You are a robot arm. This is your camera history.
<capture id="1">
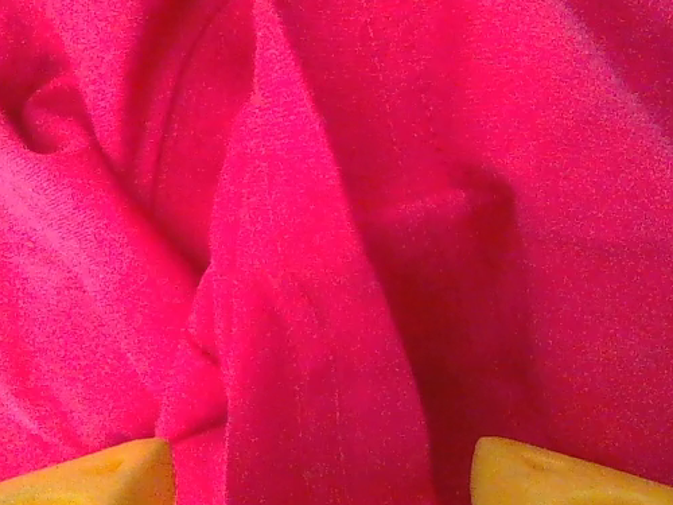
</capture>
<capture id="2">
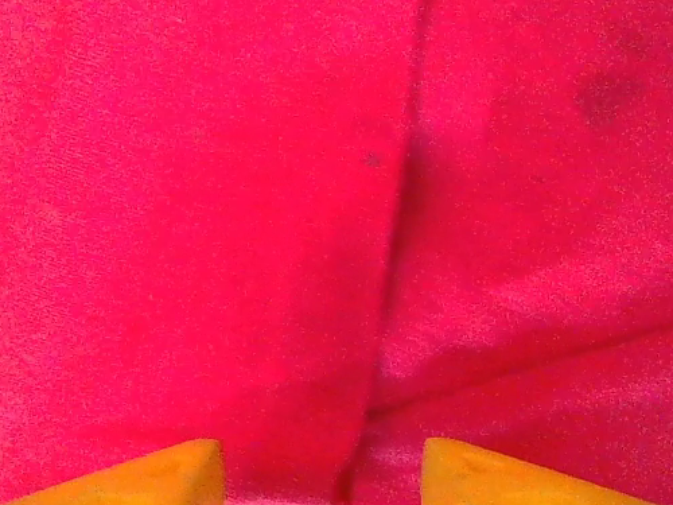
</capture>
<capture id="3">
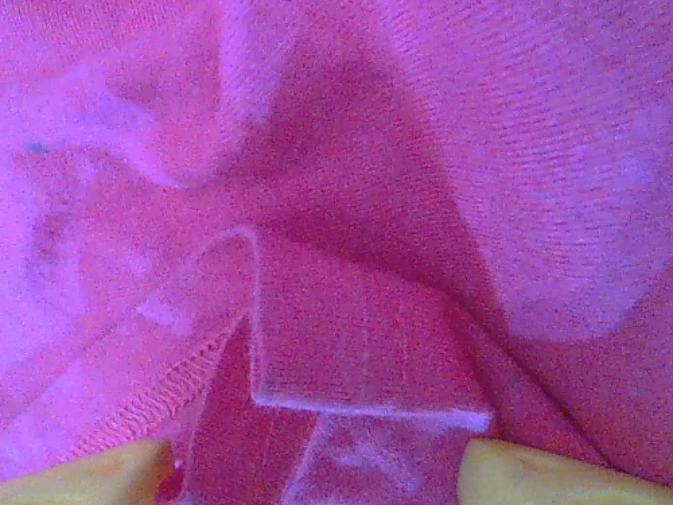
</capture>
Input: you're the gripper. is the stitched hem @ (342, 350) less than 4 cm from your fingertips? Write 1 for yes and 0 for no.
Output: 1
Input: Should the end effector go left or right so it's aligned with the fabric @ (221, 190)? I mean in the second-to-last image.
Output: left
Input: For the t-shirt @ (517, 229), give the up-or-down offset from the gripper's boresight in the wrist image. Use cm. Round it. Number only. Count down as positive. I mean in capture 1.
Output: -3
